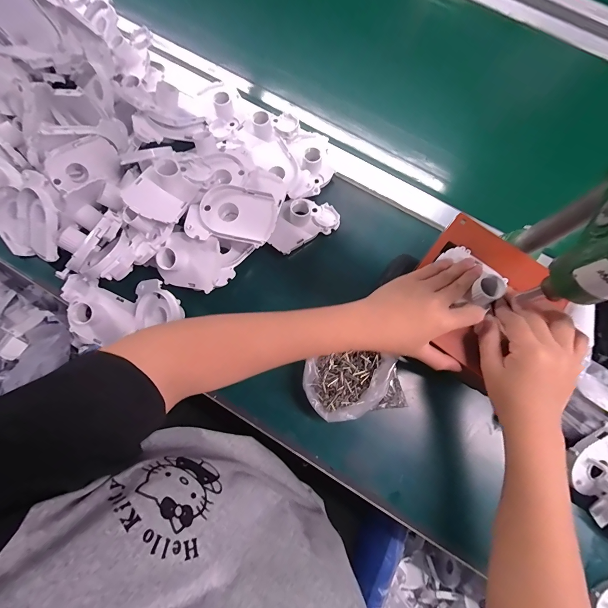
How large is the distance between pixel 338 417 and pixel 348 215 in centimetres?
27.0

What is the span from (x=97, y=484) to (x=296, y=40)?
137.8 centimetres

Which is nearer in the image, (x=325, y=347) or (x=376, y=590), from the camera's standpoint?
(x=325, y=347)

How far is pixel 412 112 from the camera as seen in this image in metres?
1.26

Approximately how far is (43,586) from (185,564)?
3.29 inches

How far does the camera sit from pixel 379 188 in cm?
45.7

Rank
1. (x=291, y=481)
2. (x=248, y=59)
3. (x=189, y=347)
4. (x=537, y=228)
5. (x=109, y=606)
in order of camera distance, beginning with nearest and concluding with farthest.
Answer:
(x=109, y=606) → (x=189, y=347) → (x=537, y=228) → (x=291, y=481) → (x=248, y=59)

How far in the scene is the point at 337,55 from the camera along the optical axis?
1143 mm

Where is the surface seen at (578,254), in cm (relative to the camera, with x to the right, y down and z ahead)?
(19.5, -3.5, 22.2)

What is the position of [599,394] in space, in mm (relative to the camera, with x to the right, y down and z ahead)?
(320, 98, 339)

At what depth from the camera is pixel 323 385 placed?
13.88 inches

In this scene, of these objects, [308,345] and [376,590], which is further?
[376,590]

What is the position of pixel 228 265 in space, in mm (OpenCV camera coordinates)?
(-92, -47, 384)

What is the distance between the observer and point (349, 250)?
0.43 meters

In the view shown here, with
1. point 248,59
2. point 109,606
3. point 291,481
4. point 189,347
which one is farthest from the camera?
point 248,59

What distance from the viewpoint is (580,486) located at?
0.34 m

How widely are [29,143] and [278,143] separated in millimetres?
298

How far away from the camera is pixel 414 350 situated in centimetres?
31.3

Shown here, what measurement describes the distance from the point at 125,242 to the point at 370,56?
1.23 metres

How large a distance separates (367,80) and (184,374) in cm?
134.9

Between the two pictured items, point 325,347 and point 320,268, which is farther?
point 320,268

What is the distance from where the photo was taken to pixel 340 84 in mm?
1219

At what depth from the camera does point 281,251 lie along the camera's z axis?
0.41 meters
